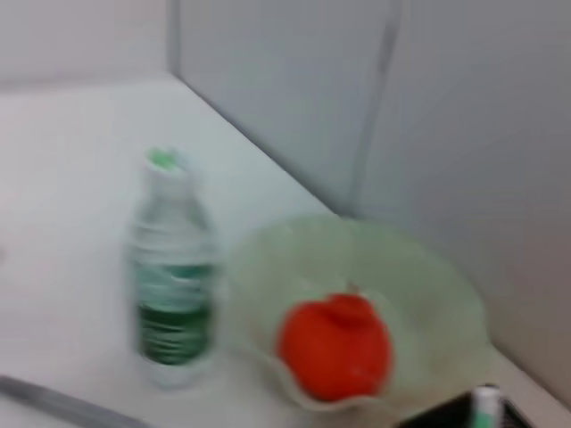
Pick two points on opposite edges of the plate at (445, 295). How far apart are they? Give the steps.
Actual span ≈ 21.0 cm
Edges: (231, 286), (490, 355)
Apparent span = sqrt((490 - 231)^2 + (355 - 286)^2) = 268 px
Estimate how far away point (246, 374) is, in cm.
42.9
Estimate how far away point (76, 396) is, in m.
0.392
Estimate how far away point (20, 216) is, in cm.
54.0
